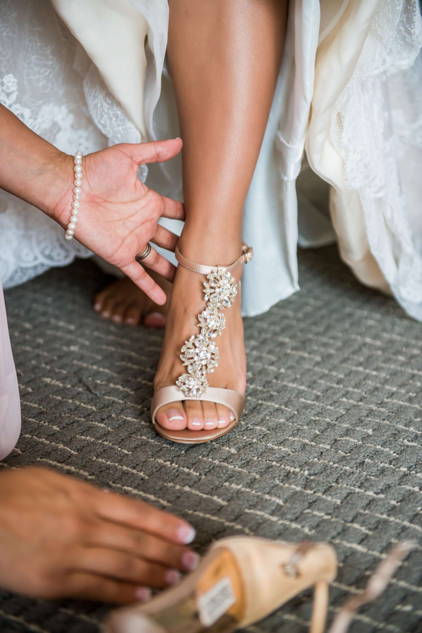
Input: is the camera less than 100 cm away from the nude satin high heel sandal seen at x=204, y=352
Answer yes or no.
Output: yes
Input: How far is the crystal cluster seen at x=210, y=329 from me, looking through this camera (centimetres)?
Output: 66.0 cm
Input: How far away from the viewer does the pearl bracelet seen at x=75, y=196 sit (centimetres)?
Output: 62.9 cm
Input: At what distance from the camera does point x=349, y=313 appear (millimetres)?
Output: 821 mm
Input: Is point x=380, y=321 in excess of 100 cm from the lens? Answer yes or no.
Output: no
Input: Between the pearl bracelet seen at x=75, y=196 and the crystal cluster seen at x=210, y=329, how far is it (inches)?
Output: 6.3 in
